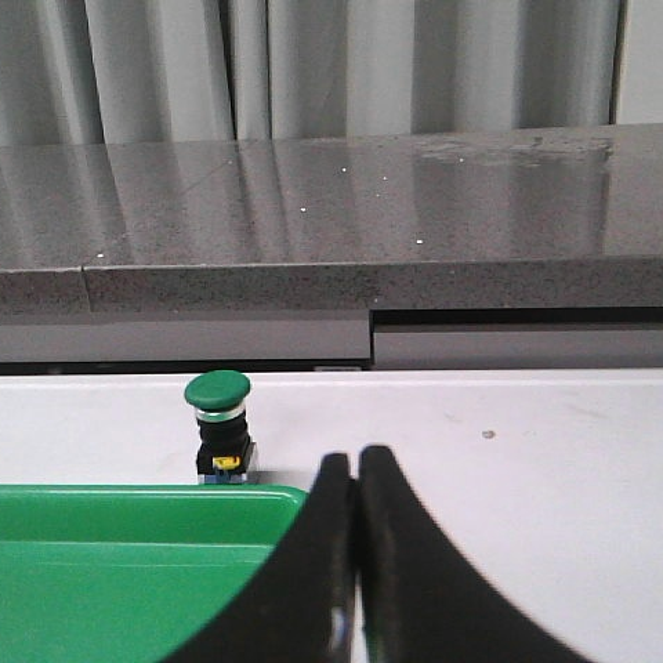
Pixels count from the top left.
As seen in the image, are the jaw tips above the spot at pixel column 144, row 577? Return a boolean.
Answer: True.
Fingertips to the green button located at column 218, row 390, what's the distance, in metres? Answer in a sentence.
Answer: The green button located at column 218, row 390 is located 0.289 metres from the end effector's fingertips.
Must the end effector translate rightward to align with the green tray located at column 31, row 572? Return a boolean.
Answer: False
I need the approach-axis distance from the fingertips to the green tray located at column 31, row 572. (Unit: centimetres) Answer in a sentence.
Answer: For the fingertips to be even with the green tray located at column 31, row 572, the arm must advance 20.1 centimetres.
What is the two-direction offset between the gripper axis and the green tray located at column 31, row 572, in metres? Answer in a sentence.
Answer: In the gripper's frame, pointing the fingers straight at the green tray located at column 31, row 572 calls for a shift of 0.178 metres to the left and 0.190 metres down.
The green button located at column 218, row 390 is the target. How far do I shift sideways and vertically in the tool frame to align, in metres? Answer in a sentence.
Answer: To line the gripper up with the green button located at column 218, row 390 in its own frame, it should move 0.081 metres to the left and 0.108 metres down.
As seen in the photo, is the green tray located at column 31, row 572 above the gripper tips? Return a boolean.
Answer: False.
